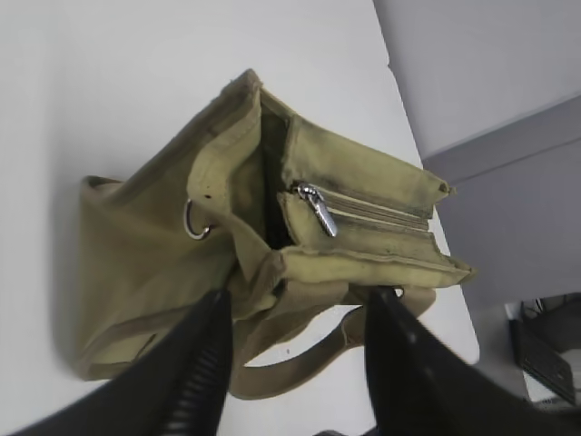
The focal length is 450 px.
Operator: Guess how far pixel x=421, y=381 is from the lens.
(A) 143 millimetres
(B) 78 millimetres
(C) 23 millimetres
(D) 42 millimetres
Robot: B
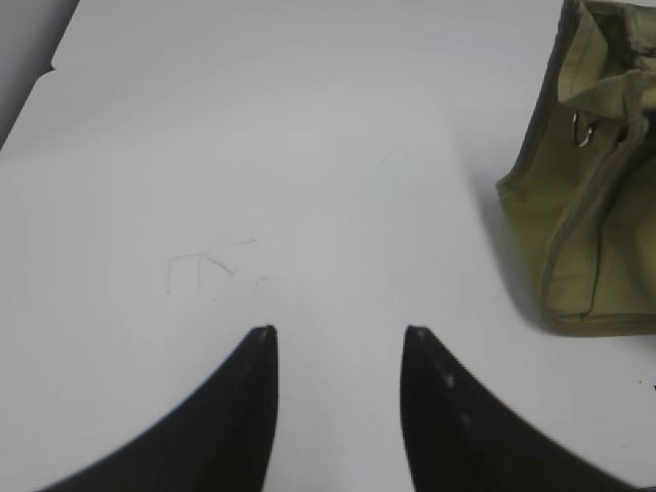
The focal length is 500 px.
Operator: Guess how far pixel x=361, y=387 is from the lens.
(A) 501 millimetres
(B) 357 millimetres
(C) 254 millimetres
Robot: B
